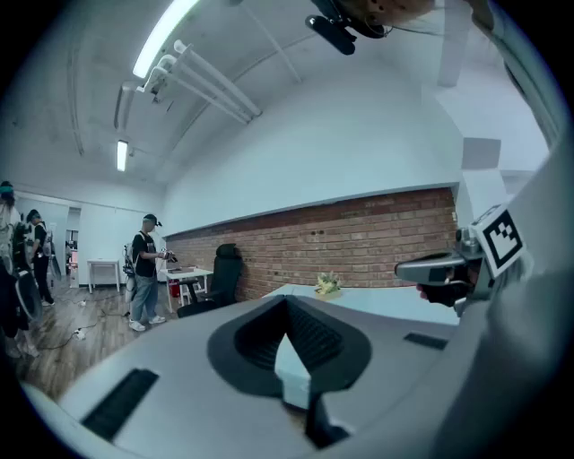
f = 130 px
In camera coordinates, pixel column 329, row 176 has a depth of 94 centimetres.
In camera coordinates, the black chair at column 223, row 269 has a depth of 145 centimetres.
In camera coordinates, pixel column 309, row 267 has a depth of 109 centimetres.
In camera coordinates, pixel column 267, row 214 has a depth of 137 centimetres.
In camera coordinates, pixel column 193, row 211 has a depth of 205 centimetres.
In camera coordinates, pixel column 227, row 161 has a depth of 166 centimetres.
